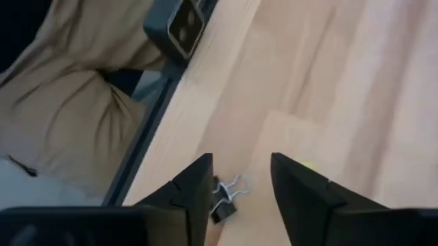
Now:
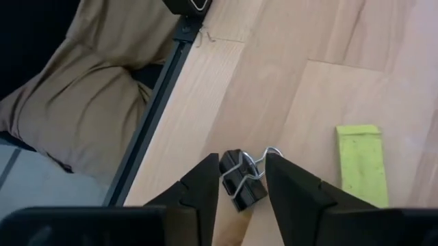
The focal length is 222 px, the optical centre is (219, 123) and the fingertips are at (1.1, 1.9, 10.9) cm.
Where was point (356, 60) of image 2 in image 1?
[303, 112]
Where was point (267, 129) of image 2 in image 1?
[238, 159]
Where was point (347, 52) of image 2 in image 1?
[297, 105]
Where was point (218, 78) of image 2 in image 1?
[200, 114]
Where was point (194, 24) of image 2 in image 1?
[180, 65]
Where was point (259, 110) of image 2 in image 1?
[232, 144]
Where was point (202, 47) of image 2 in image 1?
[187, 86]
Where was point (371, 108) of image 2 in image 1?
[310, 150]
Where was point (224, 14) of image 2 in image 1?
[206, 61]
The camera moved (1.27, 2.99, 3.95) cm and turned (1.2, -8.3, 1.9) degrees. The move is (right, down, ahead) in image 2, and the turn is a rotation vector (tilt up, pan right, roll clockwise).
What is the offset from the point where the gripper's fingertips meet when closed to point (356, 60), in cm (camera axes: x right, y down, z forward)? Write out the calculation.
In image 1: (303, 112)
Lens distortion: small
With the camera's turn undone = (303, 112) rotated by (-1.2, 8.3, -1.9) degrees = (342, 113)
Disparity in y = 113 - 60 = 53 px
Pixels from centre = 113 - 123 = -10 px
Depth = (focal length × move down - pixels from centre × move ahead) / disparity = (222 × 2.99 - (-10) × 3.95) / 53 = (663.78 - (-39.5)) / 53 = 703.28 / 53 = 13.3 cm
Right of the camera ≈ 8.3 cm
Down from the camera ≈ -3.9 cm
From the fingertips = (right, down, depth) - fingertips = (8.3, -3.9, 13.3) - (1.1, 1.9, 10.9) = (7.2, -5.8, 2.4) cm
Between the fingers? no
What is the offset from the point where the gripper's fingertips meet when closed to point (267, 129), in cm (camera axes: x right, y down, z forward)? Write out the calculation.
In image 1: (238, 159)
Lens distortion: small
With the camera's turn undone = (238, 159) rotated by (-1.2, 8.3, -1.9) degrees = (272, 164)
Disparity in y = 164 - 129 = 35 px
Pixels from centre = 164 - 123 = 41 px
Depth = (focal length × move down - pixels from centre × move ahead) / disparity = (222 × 2.99 - 41 × 3.95) / 35 = (663.78 - 161.95) / 35 = 501.83 / 35 = 14.3 cm
Right of the camera = (x - centre x) × depth / focal length = (267 - 219) × 14.3 / 222 = 3.1 cm
Down from the camera = (y - centre y) × depth / focal length = (129 - 123) × 14.3 / 222 = 0.4 cm
From the fingertips = (right, down, depth) - fingertips = (3.1, 0.4, 14.3) - (1.1, 1.9, 10.9) = (2.0, -1.5, 3.4) cm
Between the fingers? no
